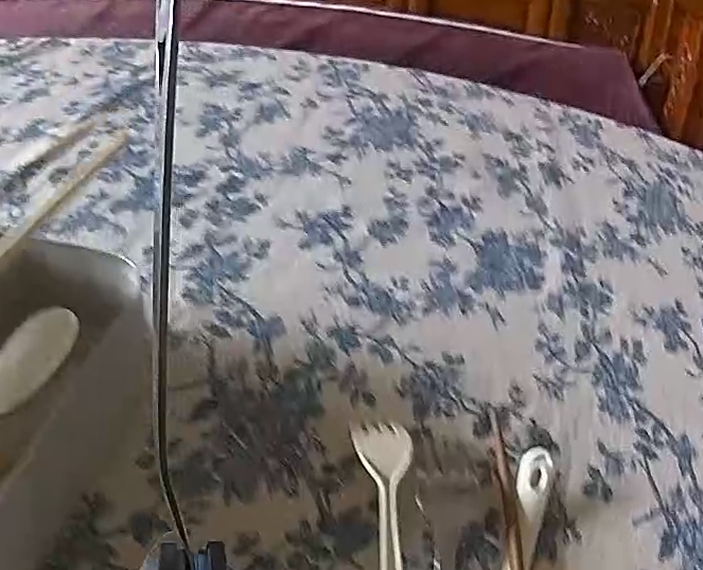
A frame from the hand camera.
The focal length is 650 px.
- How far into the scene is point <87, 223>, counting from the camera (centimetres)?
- Maybe 39.6 centimetres.
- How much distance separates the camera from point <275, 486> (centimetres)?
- It's 26.6 centimetres away.
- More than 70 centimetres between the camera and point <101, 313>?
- no
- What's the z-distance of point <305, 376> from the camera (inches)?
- It's roughly 12.4 inches from the lens.
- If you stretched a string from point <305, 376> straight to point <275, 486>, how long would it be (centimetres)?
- About 6.5 centimetres.
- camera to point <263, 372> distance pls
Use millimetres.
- 314 millimetres or so.
